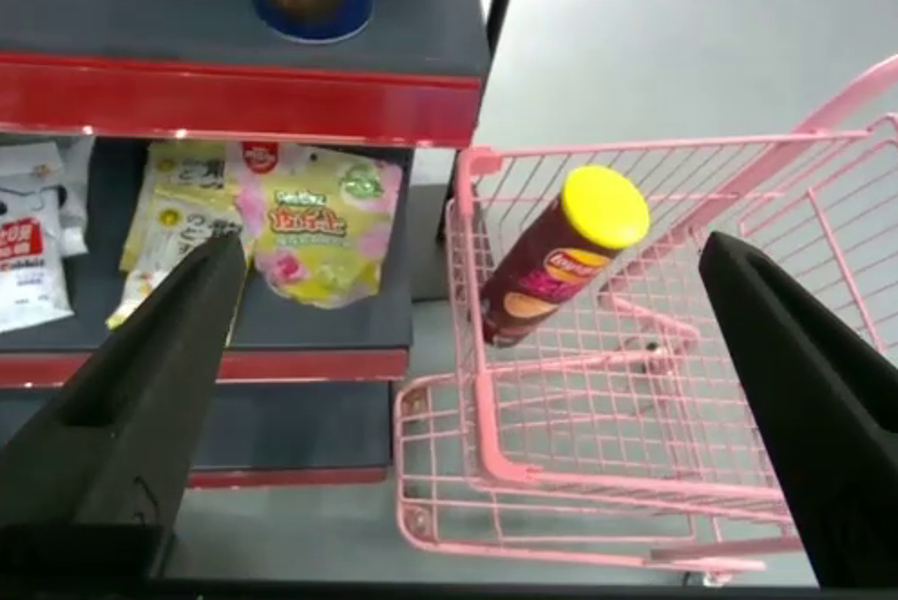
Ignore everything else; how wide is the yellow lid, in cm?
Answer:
About 6.7cm.
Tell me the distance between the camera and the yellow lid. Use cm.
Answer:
About 43.1cm.
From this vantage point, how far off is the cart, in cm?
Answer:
About 113.3cm.
